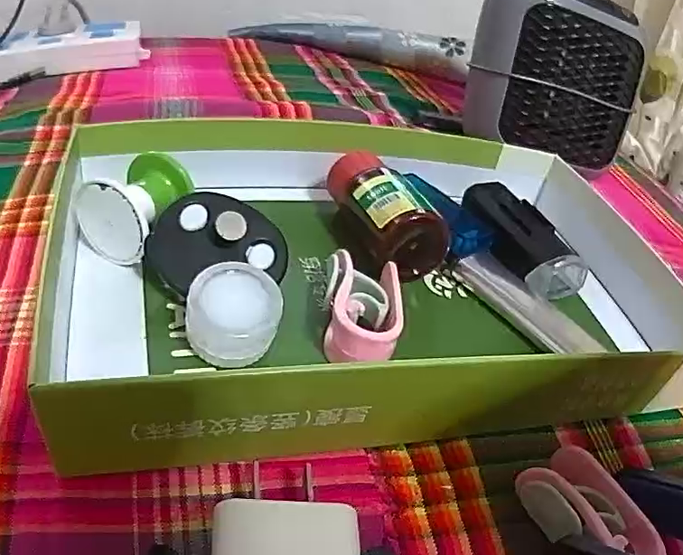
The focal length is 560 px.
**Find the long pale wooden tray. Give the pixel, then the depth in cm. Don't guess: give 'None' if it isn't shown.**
None

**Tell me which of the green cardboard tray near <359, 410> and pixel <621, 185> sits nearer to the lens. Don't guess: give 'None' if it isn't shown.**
The green cardboard tray near <359, 410>.

